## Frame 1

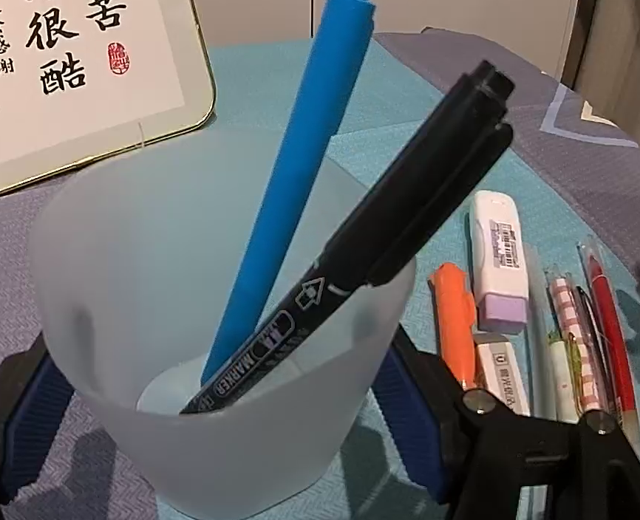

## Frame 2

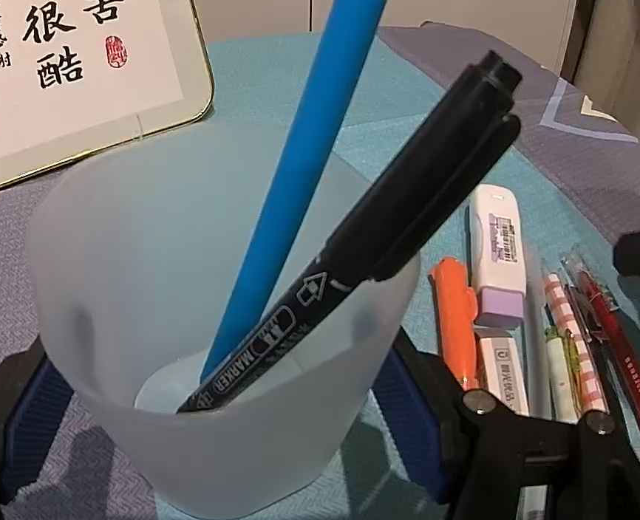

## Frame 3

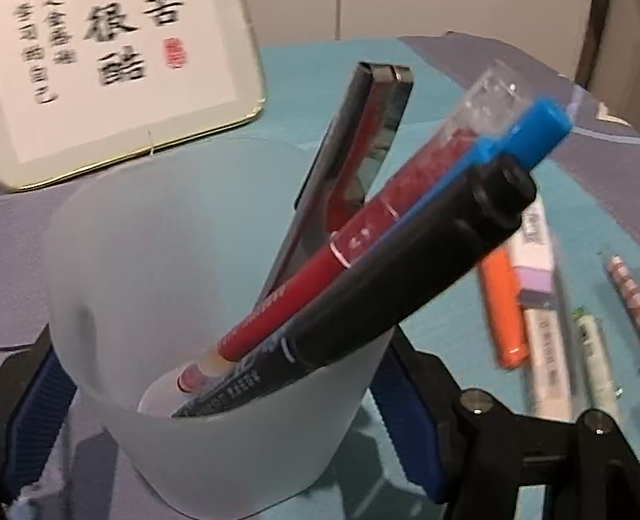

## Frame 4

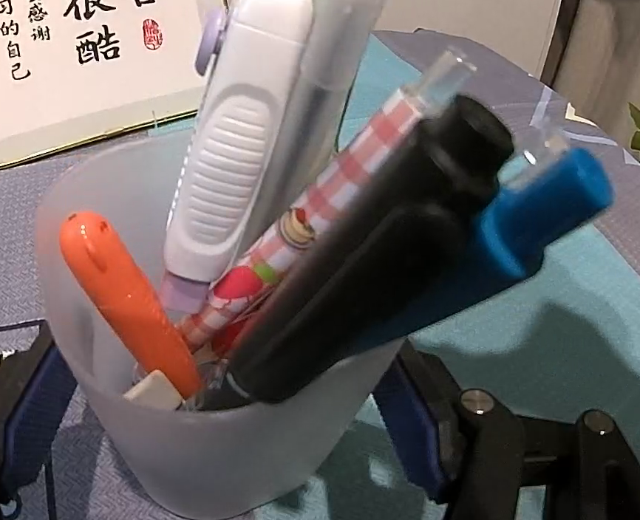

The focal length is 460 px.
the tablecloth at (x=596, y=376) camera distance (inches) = 7.2
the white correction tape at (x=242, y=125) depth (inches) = 3.1
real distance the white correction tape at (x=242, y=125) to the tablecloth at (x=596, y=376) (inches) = 7.9
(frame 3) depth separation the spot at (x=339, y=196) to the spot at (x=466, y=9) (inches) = 21.7
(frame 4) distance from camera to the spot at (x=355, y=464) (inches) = 5.8
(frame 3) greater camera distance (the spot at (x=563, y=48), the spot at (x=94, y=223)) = spot at (x=563, y=48)
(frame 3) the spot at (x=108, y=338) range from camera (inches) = 4.5
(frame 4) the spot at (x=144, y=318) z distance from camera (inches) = 3.7
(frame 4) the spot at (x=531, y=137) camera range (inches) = 13.3
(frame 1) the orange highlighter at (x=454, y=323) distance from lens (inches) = 7.0
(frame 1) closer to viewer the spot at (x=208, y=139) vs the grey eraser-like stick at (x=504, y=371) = spot at (x=208, y=139)
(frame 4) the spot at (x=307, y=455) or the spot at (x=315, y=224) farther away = spot at (x=307, y=455)
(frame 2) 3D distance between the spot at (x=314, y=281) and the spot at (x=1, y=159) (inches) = 9.1
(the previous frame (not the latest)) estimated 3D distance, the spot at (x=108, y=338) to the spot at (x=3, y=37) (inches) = 8.5
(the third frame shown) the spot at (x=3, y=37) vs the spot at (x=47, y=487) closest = spot at (x=47, y=487)
